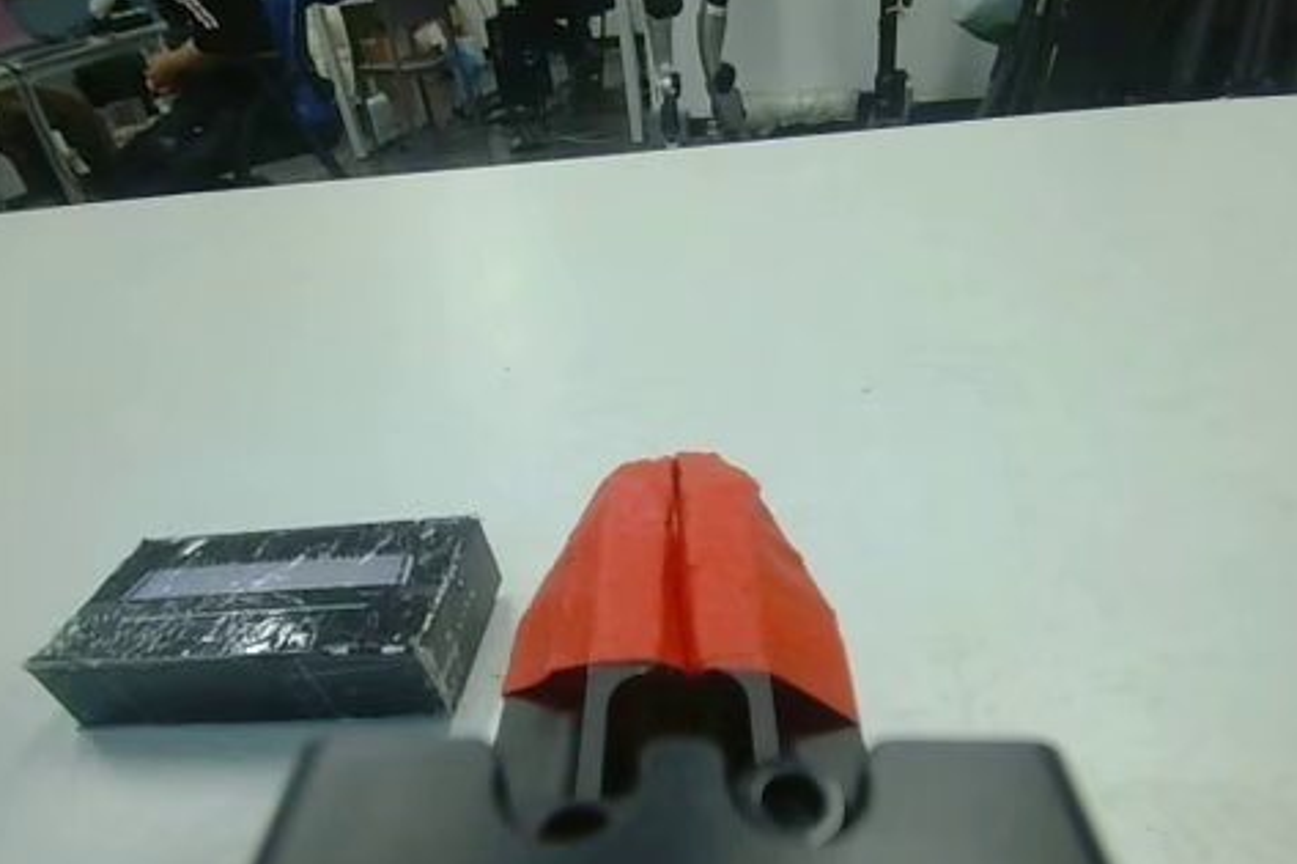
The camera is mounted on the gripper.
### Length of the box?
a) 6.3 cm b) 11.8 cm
b) 11.8 cm

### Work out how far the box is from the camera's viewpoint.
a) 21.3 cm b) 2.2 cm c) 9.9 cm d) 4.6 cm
a) 21.3 cm

